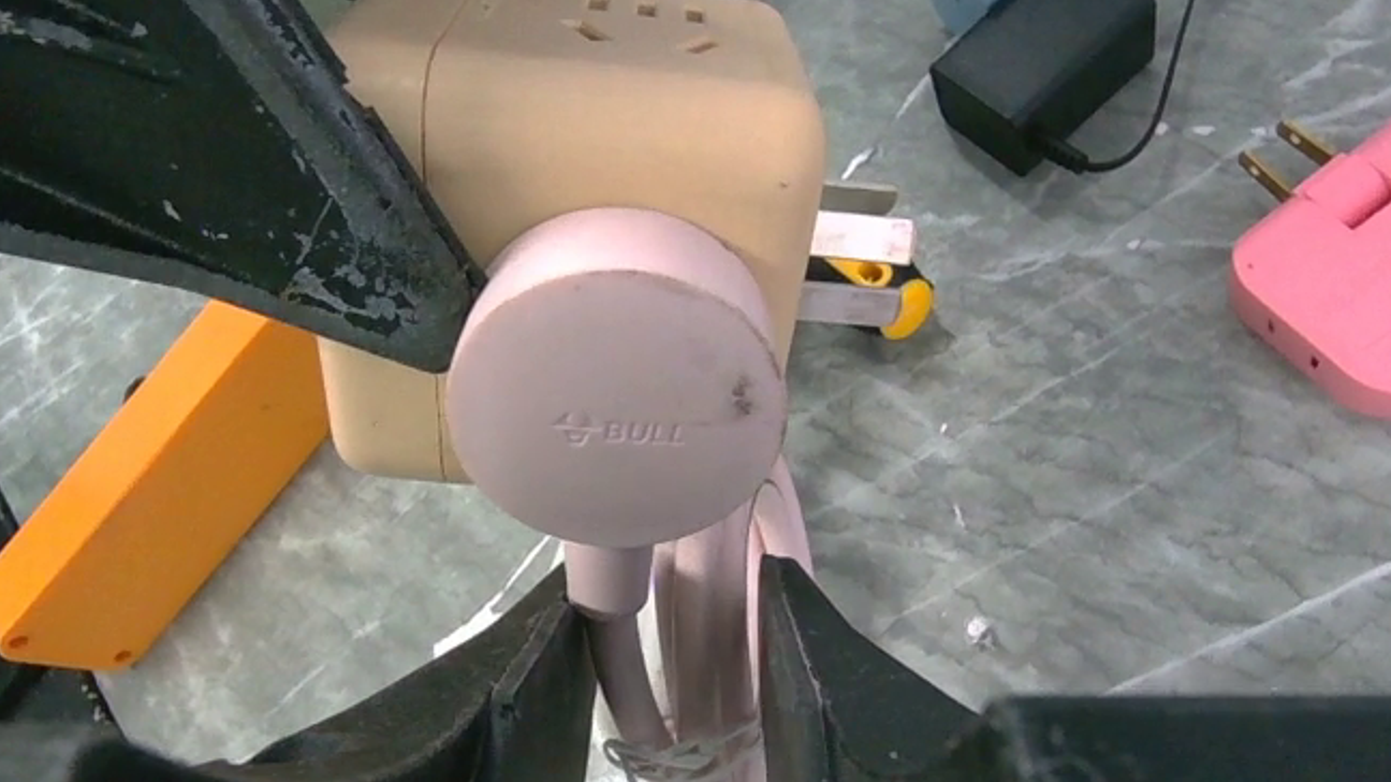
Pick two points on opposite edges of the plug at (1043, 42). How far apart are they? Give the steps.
Physical span: about 4.2 cm
Endpoints: (988, 11), (1121, 87)
Span in the image = sqrt((1121 - 988)^2 + (87 - 11)^2) = 153 px
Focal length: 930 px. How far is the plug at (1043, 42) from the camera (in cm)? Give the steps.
Depth = focal length * physical span / span in the image = 930 * 4.2 / 153 = 25.5 cm
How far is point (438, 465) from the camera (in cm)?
11.9
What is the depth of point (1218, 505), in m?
0.218
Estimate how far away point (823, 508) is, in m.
0.256
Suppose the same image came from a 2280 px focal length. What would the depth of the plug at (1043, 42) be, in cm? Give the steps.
Depth = focal length * physical span / span in the image = 2280 * 4.2 / 153 = 62.6 cm
